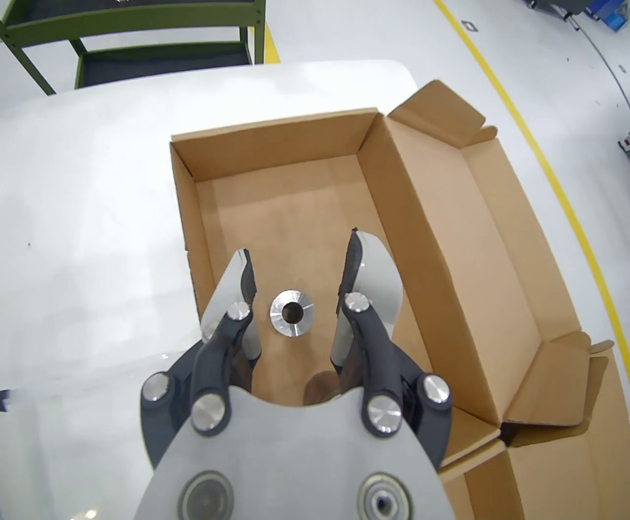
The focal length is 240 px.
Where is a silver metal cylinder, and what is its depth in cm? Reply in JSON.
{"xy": [292, 313], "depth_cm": 23.5}
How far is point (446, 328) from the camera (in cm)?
21.8
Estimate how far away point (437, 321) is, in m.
0.227
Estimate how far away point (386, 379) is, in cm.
6.4
